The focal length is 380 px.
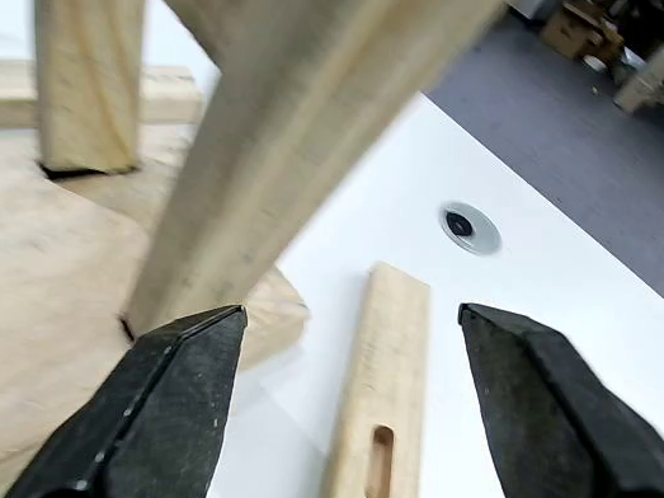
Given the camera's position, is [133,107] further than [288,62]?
Yes

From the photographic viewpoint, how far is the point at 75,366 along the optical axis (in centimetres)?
13.2

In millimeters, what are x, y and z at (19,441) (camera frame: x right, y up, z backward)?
(-92, -57, -114)

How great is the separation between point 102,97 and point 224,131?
0.383ft

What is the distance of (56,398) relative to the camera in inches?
4.87

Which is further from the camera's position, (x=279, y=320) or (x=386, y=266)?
(x=386, y=266)

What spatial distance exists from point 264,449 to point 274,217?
0.359ft

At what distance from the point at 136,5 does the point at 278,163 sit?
0.118 meters

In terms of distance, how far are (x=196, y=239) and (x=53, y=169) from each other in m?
0.122

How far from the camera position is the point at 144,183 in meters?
0.197

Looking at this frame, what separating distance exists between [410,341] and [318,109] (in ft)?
0.479

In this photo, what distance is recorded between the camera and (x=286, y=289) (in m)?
0.185

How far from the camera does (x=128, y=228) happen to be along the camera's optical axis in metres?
0.176

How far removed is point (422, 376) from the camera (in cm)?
18.3

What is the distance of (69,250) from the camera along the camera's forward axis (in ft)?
0.523

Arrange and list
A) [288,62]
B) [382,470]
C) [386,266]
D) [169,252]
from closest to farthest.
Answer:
[288,62] → [169,252] → [382,470] → [386,266]

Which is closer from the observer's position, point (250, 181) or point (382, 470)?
point (250, 181)

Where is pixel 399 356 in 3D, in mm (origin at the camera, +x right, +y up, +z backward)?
(34, -54, -188)

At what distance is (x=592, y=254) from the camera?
354mm

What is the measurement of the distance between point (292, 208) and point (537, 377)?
0.215ft

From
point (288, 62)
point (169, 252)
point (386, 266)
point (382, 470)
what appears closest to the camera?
point (288, 62)

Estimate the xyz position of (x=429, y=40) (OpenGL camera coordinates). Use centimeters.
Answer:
(1.8, 3.8, -7.4)

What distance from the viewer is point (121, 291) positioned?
0.508 ft
